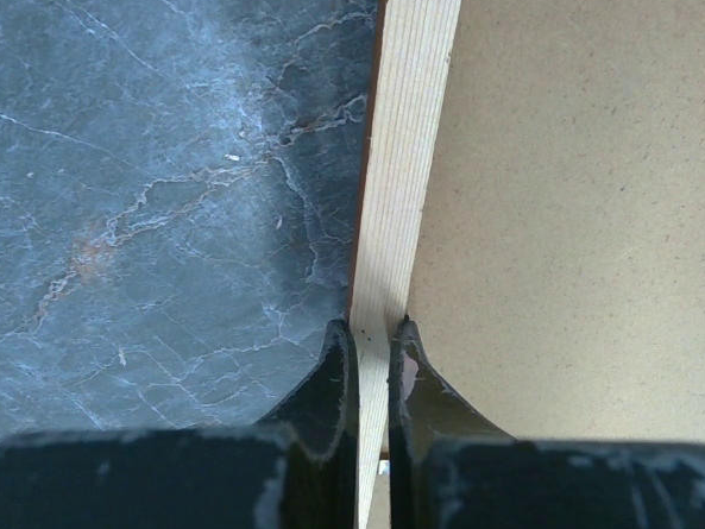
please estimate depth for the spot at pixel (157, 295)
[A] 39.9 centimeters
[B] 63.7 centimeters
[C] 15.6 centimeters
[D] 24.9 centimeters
C
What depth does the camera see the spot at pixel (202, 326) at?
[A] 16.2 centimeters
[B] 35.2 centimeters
A
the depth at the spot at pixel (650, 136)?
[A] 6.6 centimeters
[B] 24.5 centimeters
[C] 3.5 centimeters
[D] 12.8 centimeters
D
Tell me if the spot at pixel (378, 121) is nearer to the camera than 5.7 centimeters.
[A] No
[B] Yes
A
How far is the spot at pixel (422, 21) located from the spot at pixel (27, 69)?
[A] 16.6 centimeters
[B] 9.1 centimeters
B
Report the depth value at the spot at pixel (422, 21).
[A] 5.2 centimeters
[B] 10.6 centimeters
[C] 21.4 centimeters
B
